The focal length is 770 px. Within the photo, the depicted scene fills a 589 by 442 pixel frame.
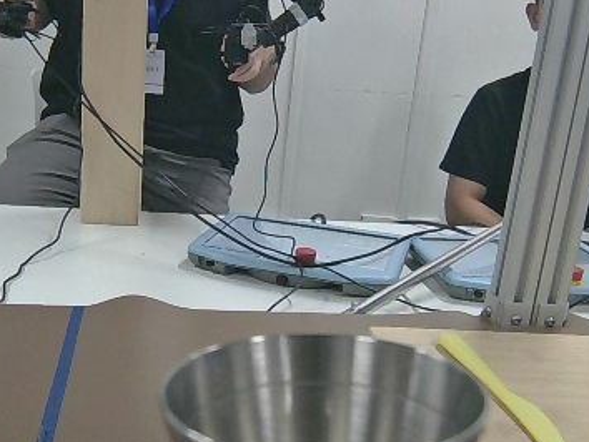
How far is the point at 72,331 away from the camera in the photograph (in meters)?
0.605

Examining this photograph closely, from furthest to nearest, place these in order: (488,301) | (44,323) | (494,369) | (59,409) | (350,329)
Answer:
(488,301) > (350,329) > (44,323) > (494,369) > (59,409)

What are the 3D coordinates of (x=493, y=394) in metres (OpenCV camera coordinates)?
(0.135, 0.119, 0.533)

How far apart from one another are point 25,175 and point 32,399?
1025mm

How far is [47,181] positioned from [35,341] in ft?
3.023

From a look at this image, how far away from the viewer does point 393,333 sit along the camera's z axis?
0.623 m

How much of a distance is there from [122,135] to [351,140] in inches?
59.71

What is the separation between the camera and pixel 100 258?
3.576 feet

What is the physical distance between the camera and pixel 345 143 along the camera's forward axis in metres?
2.651

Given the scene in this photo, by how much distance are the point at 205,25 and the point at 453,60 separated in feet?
4.214

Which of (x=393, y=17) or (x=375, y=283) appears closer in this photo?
(x=375, y=283)

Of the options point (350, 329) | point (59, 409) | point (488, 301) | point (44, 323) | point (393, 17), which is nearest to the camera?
point (59, 409)

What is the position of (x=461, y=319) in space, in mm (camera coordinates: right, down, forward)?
(149, 88, 696)

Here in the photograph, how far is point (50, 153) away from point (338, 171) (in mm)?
1331

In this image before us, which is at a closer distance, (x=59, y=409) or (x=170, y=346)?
(x=59, y=409)

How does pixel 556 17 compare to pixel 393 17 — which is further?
pixel 393 17

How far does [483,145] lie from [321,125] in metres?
0.860

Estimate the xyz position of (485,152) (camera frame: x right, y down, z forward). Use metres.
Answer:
(0.446, -0.161, 1.848)

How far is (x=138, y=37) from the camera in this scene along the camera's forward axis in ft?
3.878

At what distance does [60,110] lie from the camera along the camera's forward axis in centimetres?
163.6

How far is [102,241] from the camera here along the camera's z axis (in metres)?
1.166

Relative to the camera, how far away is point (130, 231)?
122.7 cm

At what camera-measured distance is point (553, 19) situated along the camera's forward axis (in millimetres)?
620
